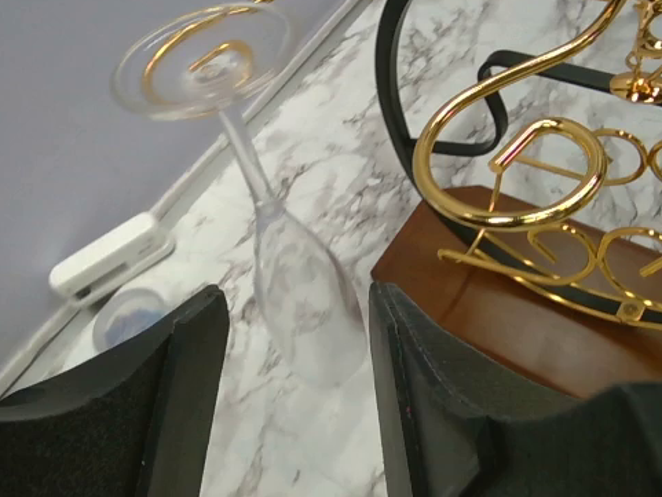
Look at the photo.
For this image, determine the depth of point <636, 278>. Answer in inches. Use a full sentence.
The range from the camera to point <636, 278> is 14.5 inches.
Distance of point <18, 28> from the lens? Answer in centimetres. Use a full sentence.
Seen from the camera, point <18, 28> lies at a depth of 36.6 centimetres.
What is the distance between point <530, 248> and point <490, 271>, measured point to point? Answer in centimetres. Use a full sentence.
In the real scene, point <530, 248> and point <490, 271> are separated by 3.7 centimetres, point to point.
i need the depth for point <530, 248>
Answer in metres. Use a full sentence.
Point <530, 248> sits 0.399 metres from the camera.
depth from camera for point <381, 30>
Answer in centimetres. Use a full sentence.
Measured from the camera, point <381, 30> is 27.1 centimetres away.
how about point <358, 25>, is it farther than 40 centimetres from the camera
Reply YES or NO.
YES
